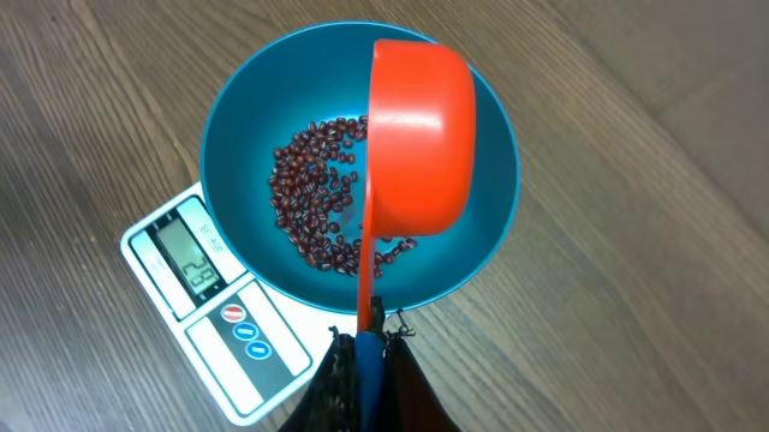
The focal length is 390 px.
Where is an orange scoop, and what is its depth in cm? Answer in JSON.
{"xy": [421, 150], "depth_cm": 10.3}
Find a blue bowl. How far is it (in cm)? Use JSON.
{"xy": [300, 83], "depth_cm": 24.8}
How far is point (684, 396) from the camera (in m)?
0.291
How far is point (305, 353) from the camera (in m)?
0.247
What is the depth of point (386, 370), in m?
0.077
